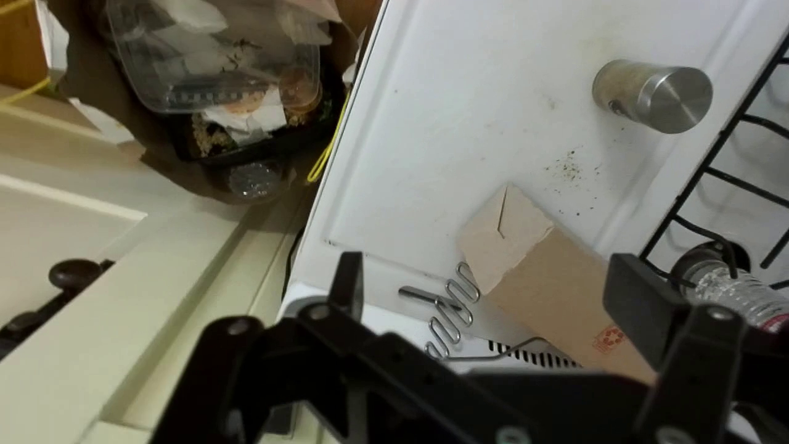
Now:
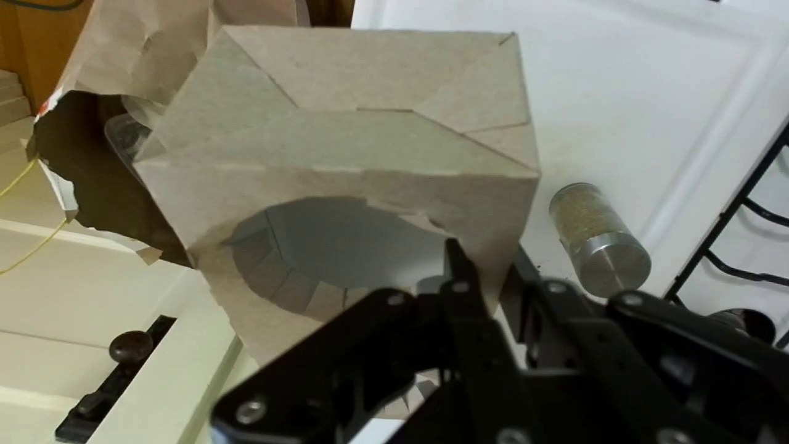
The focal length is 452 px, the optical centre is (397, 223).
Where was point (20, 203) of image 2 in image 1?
out of view
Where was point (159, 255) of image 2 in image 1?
[141, 154]
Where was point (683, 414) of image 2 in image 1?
on the gripper
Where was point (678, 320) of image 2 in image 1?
on the gripper
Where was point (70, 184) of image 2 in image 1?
[66, 35]
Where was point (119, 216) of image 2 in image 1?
[106, 97]
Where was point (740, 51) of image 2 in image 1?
out of view
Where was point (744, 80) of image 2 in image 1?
out of view
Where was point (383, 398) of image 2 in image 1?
on the gripper
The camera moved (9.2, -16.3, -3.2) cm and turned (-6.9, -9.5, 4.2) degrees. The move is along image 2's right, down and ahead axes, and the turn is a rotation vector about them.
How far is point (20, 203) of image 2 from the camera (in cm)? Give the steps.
Match in image 1: out of view, so can't triangulate
Estimated depth ≈ 96.7 cm
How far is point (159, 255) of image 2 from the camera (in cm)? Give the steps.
Match in image 1: (141, 154)
Lens distortion: small
Corrected for the turn = (141, 154) rotated by (6.9, 9.5, -4.2) degrees = (222, 120)
Shift in y = 120 − 255 = -135 px
Pixels from centre = 120 − 223 = -103 px
Depth = (focal length × move down − pixels from centre × move ahead) / shift = (452 × (-16.3) − (-103) × (-3.2)) / (-135) = (-7367.6 − 329.6) / (-135) = -7697.2 / (-135) = 57.0 cm
